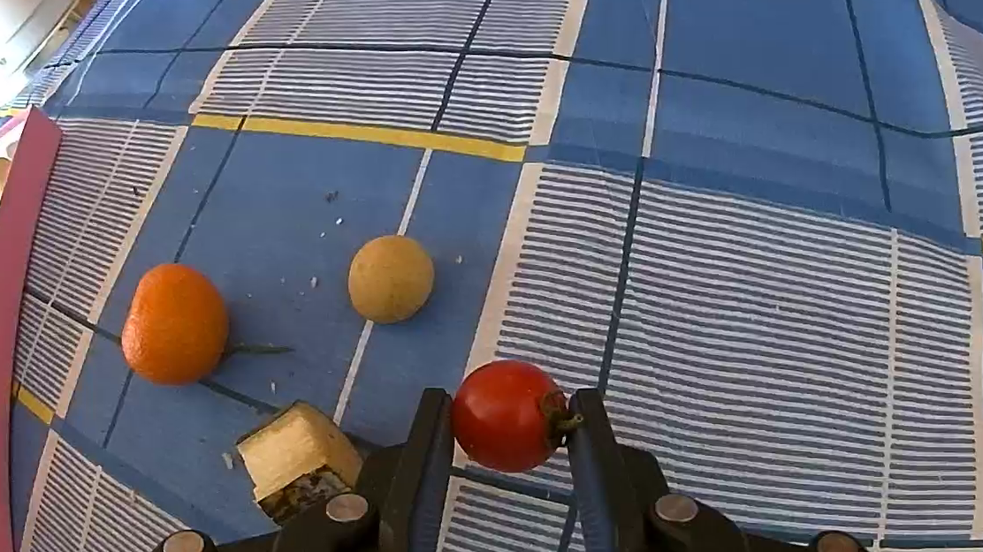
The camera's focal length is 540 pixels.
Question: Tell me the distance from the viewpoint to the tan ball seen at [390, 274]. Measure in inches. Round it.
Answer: 6 in

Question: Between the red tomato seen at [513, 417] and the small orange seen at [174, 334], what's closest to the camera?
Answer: the red tomato

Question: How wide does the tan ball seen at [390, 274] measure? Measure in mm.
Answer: 26 mm

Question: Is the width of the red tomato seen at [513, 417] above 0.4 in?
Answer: yes

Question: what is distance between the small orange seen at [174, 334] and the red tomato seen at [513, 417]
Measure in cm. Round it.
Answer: 11 cm

